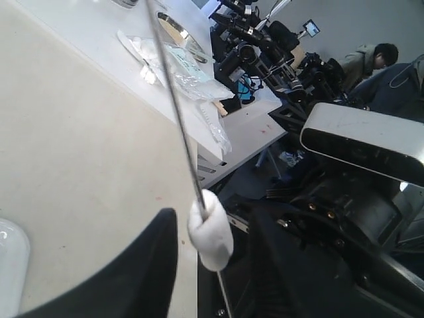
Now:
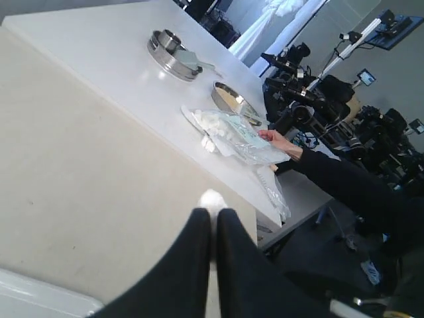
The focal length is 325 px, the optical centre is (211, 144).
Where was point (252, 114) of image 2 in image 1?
[198, 51]
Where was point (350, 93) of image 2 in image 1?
[295, 42]
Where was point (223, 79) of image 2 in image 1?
[167, 11]
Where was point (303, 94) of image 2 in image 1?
[250, 32]
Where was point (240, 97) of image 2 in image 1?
[185, 32]
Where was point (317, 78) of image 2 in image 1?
[265, 19]
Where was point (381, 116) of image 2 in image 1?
[322, 63]
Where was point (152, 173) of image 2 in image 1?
[83, 100]
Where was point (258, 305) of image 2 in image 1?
on the gripper
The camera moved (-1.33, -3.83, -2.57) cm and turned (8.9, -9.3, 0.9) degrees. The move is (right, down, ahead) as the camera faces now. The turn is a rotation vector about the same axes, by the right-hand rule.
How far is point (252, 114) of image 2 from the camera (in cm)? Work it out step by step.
In image 1: (198, 51)
Lens distortion: small
With the camera's turn undone = (198, 51) rotated by (-8.9, 9.3, -0.9) degrees = (250, 103)
Disparity in y = 103 − 114 = -11 px
Pixels from centre = 103 − 144 = -41 px
Depth = (focal length × move down − pixels from centre × move ahead) / disparity = (325 × (-3.83) − (-41) × (-2.57)) / (-11) = (-1244.75 − 105.37) / (-11) = -1350.12 / (-11) = 122.7 cm
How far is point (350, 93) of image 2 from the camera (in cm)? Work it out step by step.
In image 1: (295, 42)
Lens distortion: small
With the camera's turn undone = (295, 42) rotated by (-8.9, 9.3, -0.9) degrees = (349, 90)
Disparity in y = 90 − 93 = -3 px, too small to triangulate
Depth ≈ 323.9 cm
